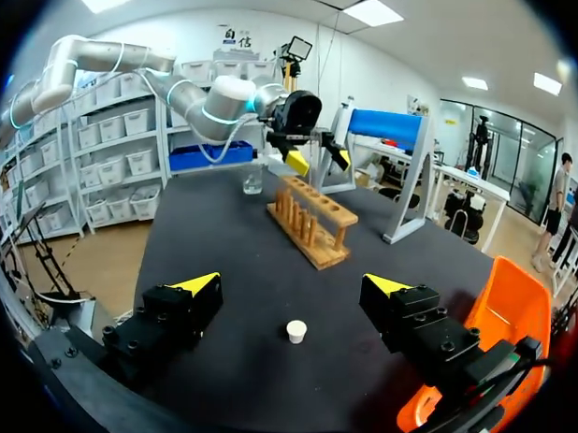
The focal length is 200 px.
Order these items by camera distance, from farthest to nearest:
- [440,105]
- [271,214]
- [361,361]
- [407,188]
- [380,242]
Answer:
[440,105], [271,214], [380,242], [407,188], [361,361]

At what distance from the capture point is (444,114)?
3780mm

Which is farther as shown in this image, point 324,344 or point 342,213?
point 342,213

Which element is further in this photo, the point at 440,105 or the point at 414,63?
the point at 440,105

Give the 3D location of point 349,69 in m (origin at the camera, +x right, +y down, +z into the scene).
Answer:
(0.971, -2.366, 2.435)

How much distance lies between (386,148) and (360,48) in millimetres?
2140

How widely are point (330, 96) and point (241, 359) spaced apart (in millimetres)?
3160

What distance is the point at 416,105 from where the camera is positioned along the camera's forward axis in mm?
3346

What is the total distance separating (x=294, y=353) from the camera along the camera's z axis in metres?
0.18

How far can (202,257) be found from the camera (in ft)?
1.06

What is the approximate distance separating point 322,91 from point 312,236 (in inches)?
112.57

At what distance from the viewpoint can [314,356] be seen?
0.580ft

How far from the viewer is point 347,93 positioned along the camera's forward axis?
8.598ft

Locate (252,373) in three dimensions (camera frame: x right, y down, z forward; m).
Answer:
(-0.038, 0.165, 0.156)

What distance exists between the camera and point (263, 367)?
16.4 centimetres

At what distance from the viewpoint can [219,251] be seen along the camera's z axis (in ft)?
1.13

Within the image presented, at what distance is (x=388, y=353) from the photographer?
166 mm

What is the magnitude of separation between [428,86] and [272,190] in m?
5.64

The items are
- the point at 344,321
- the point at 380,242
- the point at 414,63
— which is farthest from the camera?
the point at 414,63

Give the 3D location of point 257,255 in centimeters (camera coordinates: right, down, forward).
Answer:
(-5.5, 6.9, 34.0)

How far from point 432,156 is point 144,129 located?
2.13 meters

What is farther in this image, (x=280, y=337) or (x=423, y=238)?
(x=423, y=238)

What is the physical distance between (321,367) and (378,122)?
48.0cm
